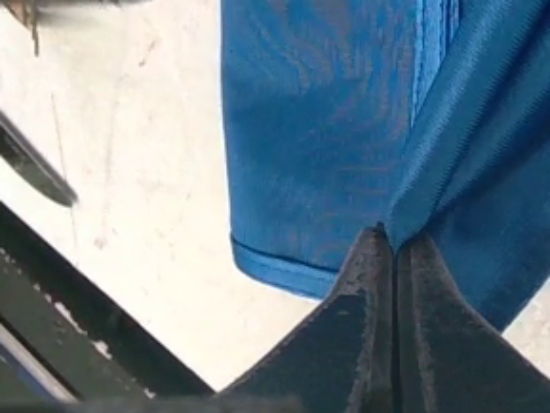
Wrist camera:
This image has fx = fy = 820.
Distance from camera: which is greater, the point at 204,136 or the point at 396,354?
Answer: The point at 204,136.
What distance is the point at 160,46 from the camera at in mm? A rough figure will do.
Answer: About 279 millimetres.
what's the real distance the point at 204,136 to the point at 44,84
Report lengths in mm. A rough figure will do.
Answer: About 90 millimetres.
